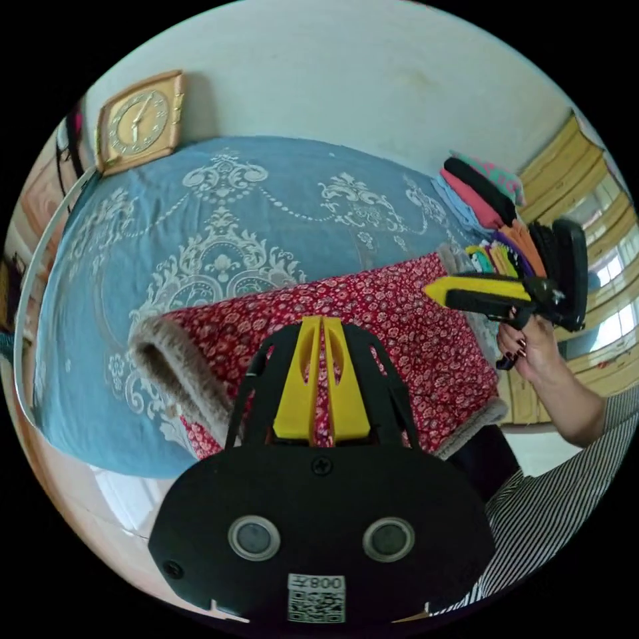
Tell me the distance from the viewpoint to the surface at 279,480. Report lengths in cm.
Roughly 4.3 cm.
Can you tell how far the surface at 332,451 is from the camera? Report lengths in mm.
The camera is 51 mm from the surface at 332,451.
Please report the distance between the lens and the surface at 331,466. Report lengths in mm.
About 47 mm.
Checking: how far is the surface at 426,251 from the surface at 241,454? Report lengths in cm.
Somewhere around 72.7 cm.
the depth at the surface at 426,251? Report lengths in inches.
Looks like 22.5 in.
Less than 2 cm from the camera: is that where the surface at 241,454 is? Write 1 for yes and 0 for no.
0
